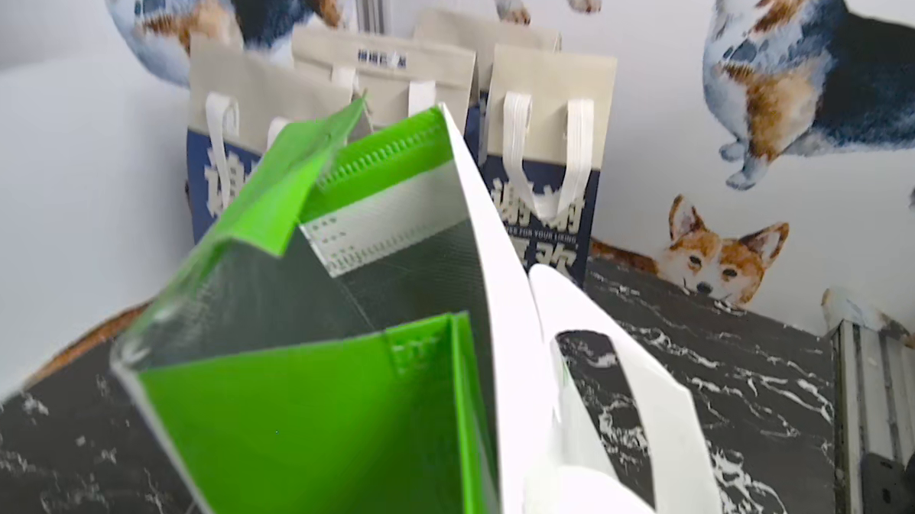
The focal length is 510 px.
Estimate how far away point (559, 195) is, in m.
0.520
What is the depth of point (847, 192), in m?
0.597
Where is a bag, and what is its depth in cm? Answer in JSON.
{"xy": [550, 89], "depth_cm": 49.2}
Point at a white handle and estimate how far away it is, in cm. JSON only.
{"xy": [550, 207], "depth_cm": 52.9}
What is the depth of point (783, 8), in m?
0.545
